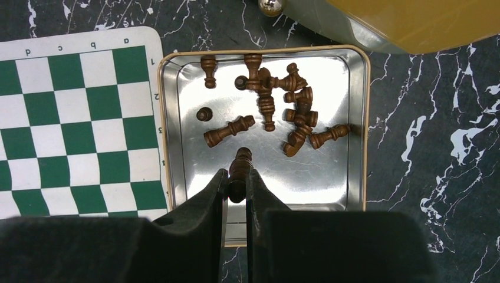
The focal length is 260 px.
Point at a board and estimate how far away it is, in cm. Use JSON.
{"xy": [82, 163], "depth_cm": 29.5}
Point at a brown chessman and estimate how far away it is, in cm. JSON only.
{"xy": [238, 126], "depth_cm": 26.6}
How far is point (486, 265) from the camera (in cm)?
29.5
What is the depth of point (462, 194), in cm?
28.3
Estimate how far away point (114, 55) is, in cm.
27.3
